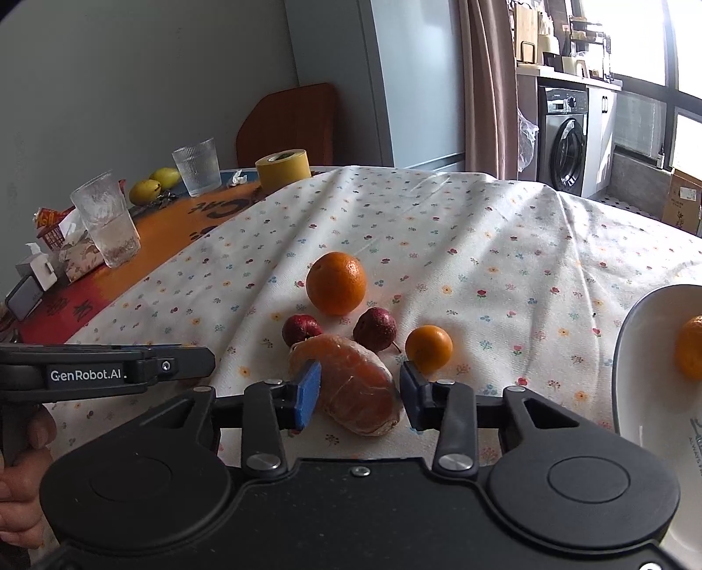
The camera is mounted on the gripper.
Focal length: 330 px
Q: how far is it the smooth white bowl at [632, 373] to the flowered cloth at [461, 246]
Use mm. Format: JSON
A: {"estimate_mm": 170}
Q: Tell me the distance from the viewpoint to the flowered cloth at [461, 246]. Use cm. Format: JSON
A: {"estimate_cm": 25.8}
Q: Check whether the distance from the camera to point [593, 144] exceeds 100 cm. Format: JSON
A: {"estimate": true}
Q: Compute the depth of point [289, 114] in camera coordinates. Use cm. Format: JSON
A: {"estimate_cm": 99.1}
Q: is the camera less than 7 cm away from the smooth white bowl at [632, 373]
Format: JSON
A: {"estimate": false}
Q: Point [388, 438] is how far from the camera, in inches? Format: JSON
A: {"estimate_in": 5.8}
